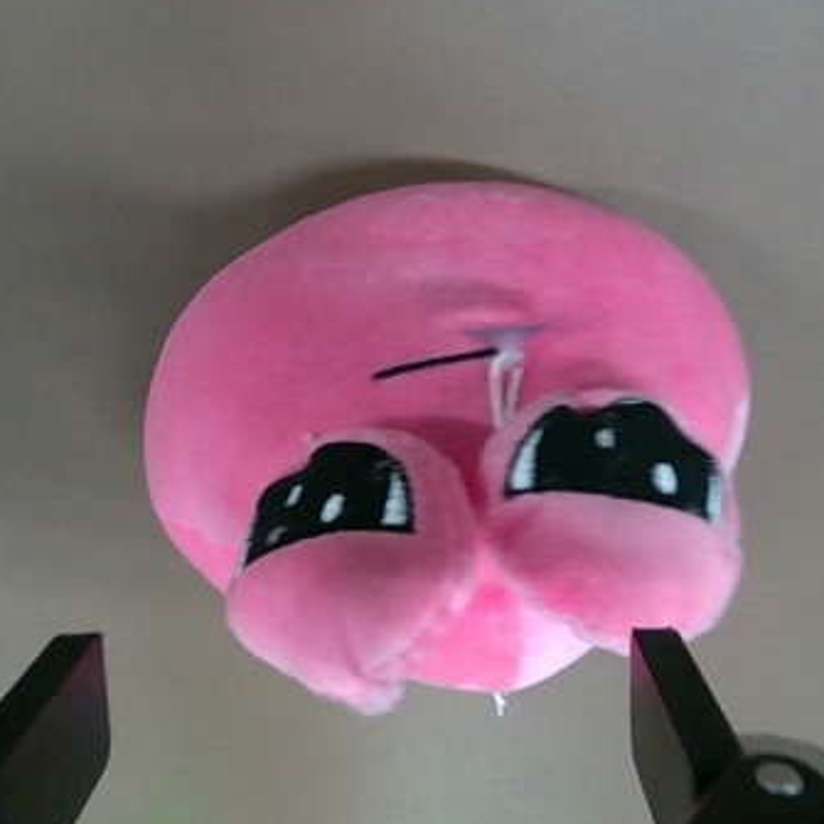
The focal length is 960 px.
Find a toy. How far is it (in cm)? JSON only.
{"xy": [451, 414], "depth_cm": 22.8}
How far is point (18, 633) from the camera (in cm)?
43.0
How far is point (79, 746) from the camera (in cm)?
14.1
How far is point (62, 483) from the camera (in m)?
0.397
